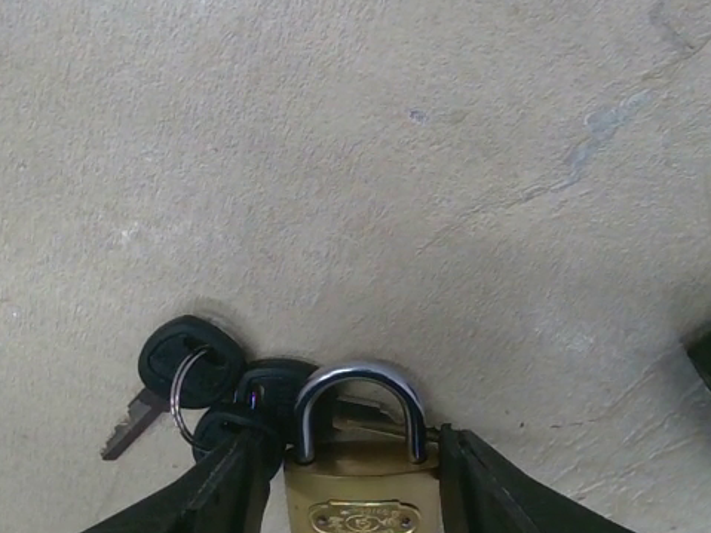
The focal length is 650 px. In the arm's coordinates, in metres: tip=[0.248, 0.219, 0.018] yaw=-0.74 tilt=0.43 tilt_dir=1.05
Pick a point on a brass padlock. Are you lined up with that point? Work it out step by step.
Brass padlock: pixel (361, 490)
Going straight down, the gripper lands at: (356, 413)
Offset right in the image ≈ 0.002 m
Offset up in the image ≈ -0.016 m
Image right, in the arm's axes = (cos(yaw), sin(yaw)) = (cos(-0.74), sin(-0.74)) = (0.738, -0.674)
Image up, in the arm's axes = (-sin(yaw), cos(yaw)) = (0.674, 0.738)
Move = offset right × image right + offset up × image up = 0.002 × (0.738, -0.674) + (-0.016) × (0.674, 0.738) = (-0.009, -0.013) m
Goal = tip + move = (0.248, 0.219) + (-0.009, -0.013) = (0.239, 0.206) m
Length of the move = √((-0.009)² + (-0.013)²) = 0.016 m
Lined up (within 0.02 m)? 0.016 < 0.02, so yes
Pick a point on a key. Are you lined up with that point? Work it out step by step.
Key: pixel (181, 336)
Going straight down, the gripper lands at: (356, 413)
Offset right in the image ≈ -0.040 m
Offset up in the image ≈ 0.019 m
Image right, in the arm's axes = (cos(yaw), sin(yaw)) = (cos(-0.74), sin(-0.74)) = (0.738, -0.674)
Image up, in the arm's axes = (-sin(yaw), cos(yaw)) = (0.674, 0.738)
Move = offset right × image right + offset up × image up = -0.040 × (0.738, -0.674) + 0.019 × (0.674, 0.738) = (-0.017, 0.041) m
Goal = tip + move = (0.248, 0.219) + (-0.017, 0.041) = (0.231, 0.260) m
Length of the move = √((-0.017)² + 0.041²) = 0.044 m
Lined up (within 0.02 m)? 0.044 ≥ 0.02, so no
